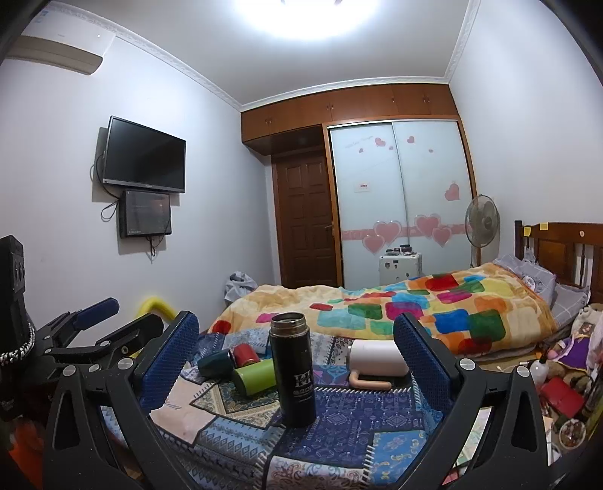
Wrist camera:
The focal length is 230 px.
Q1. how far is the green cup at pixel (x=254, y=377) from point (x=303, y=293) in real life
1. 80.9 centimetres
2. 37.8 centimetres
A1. 1

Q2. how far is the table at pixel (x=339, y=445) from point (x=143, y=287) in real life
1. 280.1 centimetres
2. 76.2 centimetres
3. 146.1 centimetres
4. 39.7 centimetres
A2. 3

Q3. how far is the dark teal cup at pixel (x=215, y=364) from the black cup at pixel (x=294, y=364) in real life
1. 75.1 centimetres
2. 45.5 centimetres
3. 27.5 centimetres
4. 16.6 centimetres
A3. 3

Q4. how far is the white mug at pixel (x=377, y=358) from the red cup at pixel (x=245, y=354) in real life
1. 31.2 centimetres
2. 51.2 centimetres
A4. 1

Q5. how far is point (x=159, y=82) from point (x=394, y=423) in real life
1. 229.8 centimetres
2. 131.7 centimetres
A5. 1

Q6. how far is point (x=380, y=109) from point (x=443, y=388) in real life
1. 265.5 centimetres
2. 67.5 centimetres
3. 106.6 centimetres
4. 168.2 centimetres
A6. 1

